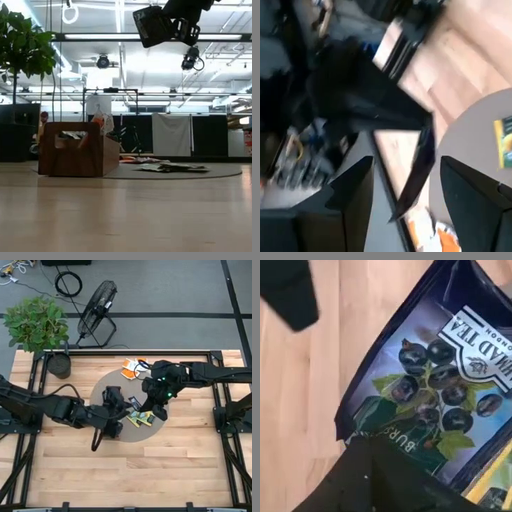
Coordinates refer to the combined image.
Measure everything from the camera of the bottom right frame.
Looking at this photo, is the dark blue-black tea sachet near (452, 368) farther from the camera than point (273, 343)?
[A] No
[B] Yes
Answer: [A]
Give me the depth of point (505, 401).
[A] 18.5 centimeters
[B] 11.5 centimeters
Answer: [B]
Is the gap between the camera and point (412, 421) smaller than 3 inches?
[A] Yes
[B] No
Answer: [B]
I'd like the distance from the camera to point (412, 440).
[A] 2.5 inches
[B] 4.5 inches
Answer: [B]
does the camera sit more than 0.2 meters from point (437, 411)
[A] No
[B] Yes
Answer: [A]
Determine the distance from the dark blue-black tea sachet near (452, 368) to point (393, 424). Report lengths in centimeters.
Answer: 2.7 centimeters.
